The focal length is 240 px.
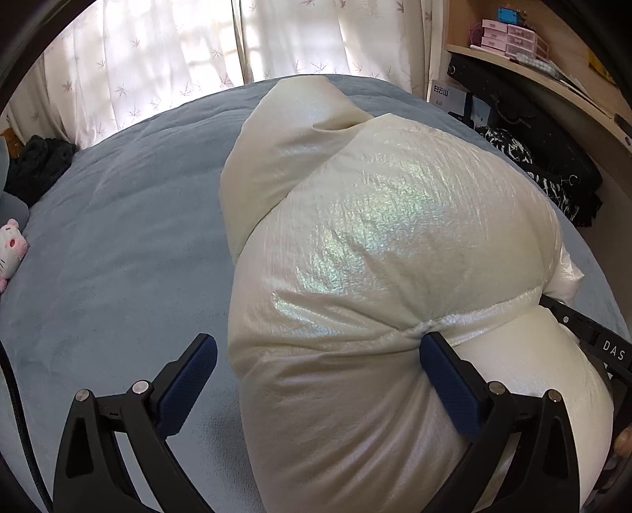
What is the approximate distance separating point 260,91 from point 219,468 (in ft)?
2.966

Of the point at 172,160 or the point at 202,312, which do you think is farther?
the point at 172,160

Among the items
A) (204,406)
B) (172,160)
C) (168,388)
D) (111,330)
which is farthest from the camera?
(172,160)

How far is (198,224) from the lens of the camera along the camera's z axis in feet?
0.950

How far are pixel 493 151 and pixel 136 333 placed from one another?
71.9cm

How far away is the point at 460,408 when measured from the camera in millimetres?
64

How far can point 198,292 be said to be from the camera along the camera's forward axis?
0.232m

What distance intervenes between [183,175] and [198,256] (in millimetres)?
197

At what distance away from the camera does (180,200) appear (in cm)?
32.0

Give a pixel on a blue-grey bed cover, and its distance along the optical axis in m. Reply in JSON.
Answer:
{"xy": [119, 245], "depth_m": 0.278}

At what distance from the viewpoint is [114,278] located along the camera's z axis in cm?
24.6

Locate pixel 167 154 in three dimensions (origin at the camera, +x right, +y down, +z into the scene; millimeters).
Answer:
(-310, -244, 413)

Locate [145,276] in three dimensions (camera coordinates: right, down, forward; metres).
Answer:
(-0.203, 0.008, 0.247)

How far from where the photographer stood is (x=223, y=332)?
20.7 cm

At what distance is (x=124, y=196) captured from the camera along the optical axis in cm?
34.5

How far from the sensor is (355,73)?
2.830ft

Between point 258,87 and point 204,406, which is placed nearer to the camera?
point 204,406

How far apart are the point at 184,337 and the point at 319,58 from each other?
3.771 feet

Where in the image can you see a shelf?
(571,93)
